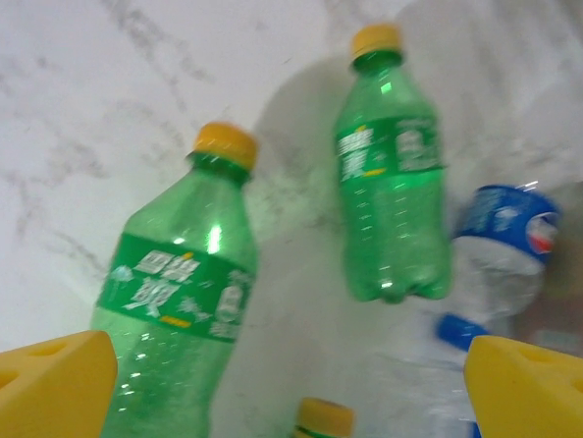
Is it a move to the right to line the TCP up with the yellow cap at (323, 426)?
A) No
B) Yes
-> B) Yes
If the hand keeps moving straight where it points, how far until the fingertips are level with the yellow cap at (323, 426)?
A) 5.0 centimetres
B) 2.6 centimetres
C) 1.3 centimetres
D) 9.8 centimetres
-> A) 5.0 centimetres
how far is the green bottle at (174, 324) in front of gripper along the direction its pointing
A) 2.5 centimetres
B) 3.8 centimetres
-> B) 3.8 centimetres
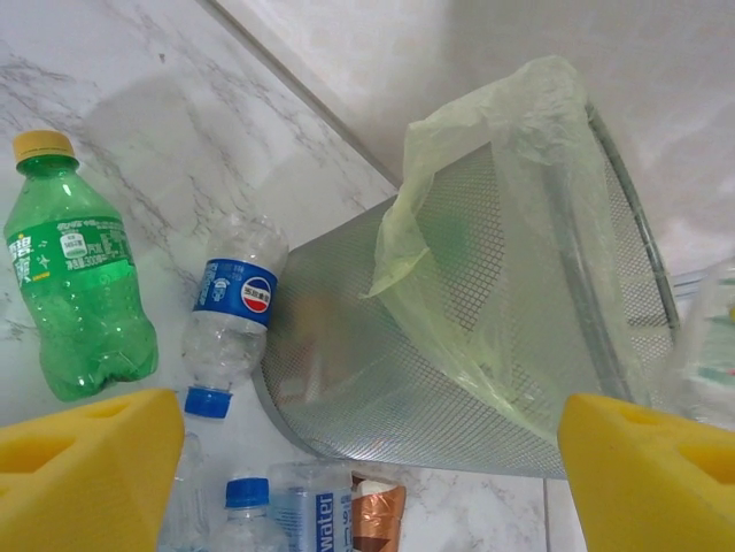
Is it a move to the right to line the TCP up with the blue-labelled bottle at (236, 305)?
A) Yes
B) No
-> B) No
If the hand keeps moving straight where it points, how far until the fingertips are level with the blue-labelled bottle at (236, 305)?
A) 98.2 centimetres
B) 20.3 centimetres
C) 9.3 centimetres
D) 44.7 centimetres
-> B) 20.3 centimetres
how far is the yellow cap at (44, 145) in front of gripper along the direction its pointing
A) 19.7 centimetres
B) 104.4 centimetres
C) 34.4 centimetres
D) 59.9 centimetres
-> A) 19.7 centimetres
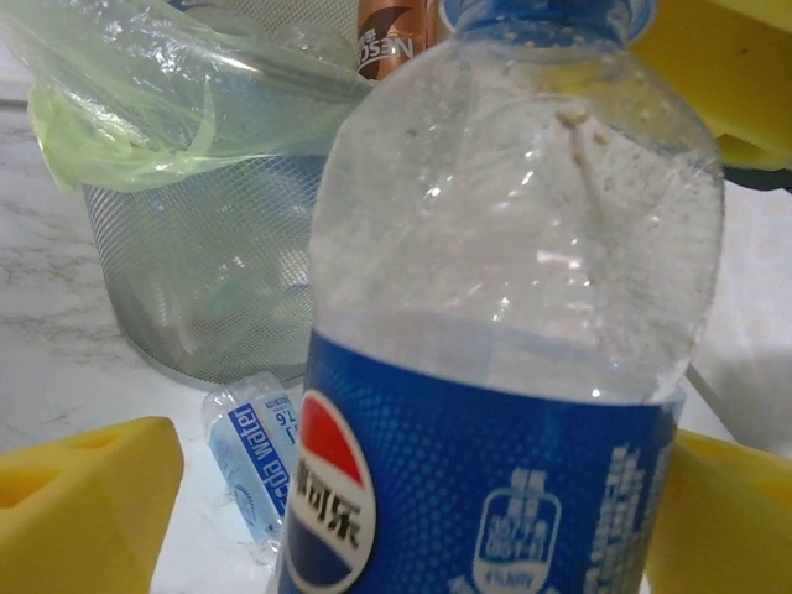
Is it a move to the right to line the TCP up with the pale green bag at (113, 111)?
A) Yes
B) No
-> B) No
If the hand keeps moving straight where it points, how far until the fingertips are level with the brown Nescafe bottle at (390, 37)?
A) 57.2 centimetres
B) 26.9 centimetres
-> B) 26.9 centimetres
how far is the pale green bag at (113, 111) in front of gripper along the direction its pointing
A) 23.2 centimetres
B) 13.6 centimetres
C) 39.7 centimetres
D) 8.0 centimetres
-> B) 13.6 centimetres
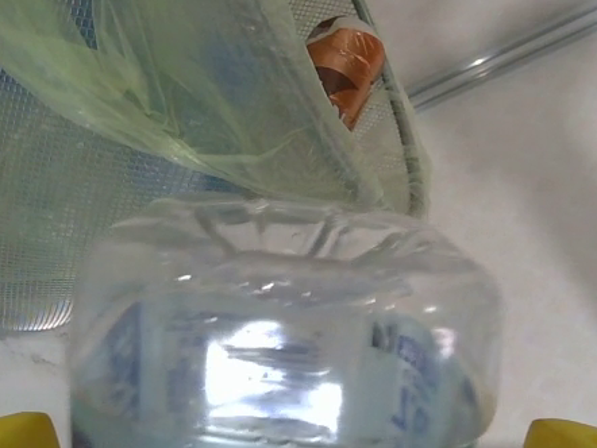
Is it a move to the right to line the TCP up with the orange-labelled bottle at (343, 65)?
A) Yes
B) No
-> A) Yes
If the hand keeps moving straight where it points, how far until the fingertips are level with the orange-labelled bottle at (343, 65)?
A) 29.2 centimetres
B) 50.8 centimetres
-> A) 29.2 centimetres
